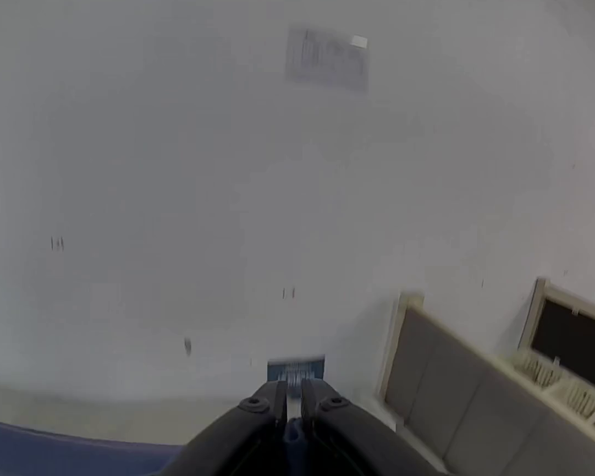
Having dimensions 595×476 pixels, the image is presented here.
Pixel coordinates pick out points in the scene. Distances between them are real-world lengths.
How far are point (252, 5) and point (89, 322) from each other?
0.92 m

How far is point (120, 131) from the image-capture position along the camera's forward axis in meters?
0.64

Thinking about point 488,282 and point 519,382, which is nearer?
point 519,382

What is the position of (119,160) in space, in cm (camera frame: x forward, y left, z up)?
(65.1, 41.9, 18.4)

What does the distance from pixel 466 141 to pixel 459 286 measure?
49.8 cm

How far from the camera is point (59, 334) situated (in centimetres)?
67.3

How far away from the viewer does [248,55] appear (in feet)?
2.23

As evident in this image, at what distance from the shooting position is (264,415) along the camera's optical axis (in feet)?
0.26

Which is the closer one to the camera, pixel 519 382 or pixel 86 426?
pixel 519 382

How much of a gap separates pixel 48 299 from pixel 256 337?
590 mm

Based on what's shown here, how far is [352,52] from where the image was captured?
74.3cm

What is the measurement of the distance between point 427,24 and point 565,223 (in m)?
1.12

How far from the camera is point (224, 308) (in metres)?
0.79

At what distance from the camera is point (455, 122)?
86.4cm

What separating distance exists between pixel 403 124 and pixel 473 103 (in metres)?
0.31

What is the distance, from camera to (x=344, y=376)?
935 millimetres

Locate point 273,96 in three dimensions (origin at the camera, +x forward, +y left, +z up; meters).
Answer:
(0.719, 0.059, 0.348)

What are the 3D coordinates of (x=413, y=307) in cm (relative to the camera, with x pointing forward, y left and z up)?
(81.6, -32.1, -19.1)

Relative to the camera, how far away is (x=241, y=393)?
2.793 feet

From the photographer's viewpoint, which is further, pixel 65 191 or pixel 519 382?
pixel 65 191

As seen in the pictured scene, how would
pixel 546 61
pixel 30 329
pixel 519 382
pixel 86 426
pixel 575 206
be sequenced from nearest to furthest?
pixel 519 382 < pixel 86 426 < pixel 30 329 < pixel 546 61 < pixel 575 206

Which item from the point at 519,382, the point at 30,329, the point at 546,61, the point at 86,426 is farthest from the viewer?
the point at 546,61

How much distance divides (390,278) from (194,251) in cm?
56.4
